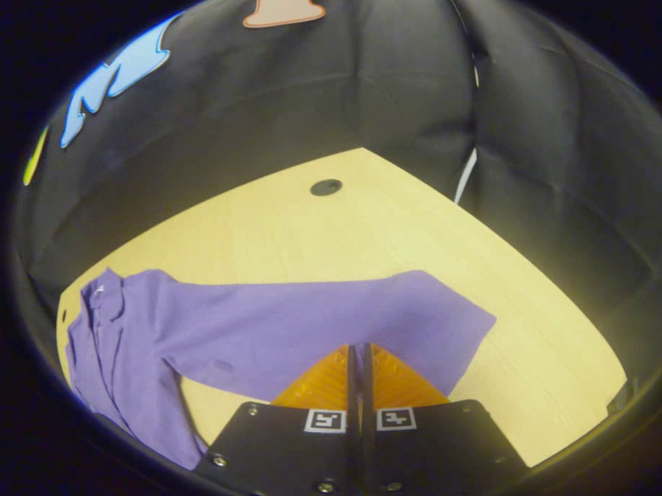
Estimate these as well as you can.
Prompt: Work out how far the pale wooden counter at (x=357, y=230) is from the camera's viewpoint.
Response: 28.0 cm.

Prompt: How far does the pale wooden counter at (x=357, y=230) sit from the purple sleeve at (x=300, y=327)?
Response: 14.7 cm.

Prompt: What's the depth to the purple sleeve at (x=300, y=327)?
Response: 19.9 cm.

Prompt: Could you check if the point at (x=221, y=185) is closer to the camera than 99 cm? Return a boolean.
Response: True

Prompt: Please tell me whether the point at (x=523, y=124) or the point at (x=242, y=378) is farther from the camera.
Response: The point at (x=523, y=124).

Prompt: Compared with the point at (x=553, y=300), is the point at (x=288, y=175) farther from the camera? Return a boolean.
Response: True

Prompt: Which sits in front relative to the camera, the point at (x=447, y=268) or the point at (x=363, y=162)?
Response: The point at (x=447, y=268).

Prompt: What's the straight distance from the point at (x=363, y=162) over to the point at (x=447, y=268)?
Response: 30.6 cm.

